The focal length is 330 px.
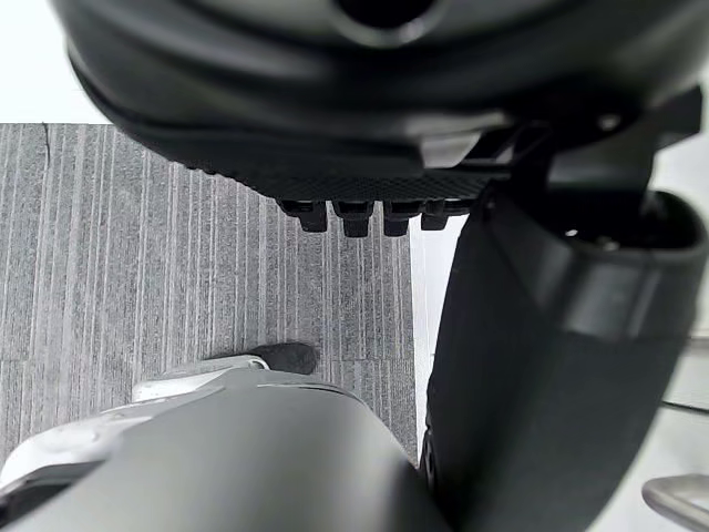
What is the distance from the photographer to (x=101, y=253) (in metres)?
0.523

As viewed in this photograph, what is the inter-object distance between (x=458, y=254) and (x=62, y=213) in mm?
691

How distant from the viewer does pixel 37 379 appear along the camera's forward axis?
49.3 cm

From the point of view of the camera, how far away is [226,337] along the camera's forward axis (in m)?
0.542

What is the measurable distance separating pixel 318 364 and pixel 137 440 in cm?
51.7

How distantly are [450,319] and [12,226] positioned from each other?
72.9cm

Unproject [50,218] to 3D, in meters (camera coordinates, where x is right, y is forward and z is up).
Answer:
(-0.508, 0.514, 0.099)

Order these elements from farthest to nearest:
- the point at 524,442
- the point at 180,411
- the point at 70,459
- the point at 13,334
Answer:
the point at 13,334, the point at 70,459, the point at 180,411, the point at 524,442

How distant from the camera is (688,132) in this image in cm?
4.4

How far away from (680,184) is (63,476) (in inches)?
11.51

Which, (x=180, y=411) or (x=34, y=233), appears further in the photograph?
(x=34, y=233)

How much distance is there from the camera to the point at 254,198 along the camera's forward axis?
57.6 centimetres

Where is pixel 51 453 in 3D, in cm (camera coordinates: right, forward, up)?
(-15.2, 15.2, -8.2)

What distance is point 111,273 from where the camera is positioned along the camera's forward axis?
1.716ft

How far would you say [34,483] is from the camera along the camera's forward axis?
0.209ft

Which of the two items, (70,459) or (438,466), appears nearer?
(438,466)

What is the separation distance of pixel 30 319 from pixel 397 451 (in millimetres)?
677

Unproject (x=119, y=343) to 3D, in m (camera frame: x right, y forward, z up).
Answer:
(-0.396, 0.516, -0.097)

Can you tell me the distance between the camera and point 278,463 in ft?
0.228

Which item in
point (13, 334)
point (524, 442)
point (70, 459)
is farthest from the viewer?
point (13, 334)

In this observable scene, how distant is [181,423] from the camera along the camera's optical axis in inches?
2.98

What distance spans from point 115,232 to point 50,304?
14.6cm

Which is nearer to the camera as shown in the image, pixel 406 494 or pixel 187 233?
pixel 406 494
